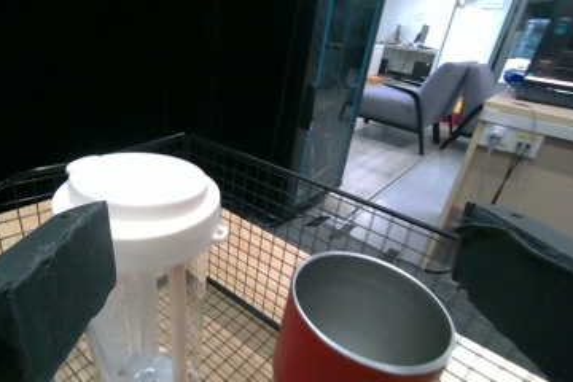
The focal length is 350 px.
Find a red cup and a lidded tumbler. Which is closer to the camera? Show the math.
Red cup: pixel (363, 335), depth ≈ 22.8 cm
Lidded tumbler: pixel (144, 239), depth ≈ 15.0 cm
Depths: 15.0 < 22.8
Closer: lidded tumbler
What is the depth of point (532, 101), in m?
1.30
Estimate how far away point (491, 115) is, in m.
1.18
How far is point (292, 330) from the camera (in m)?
0.18
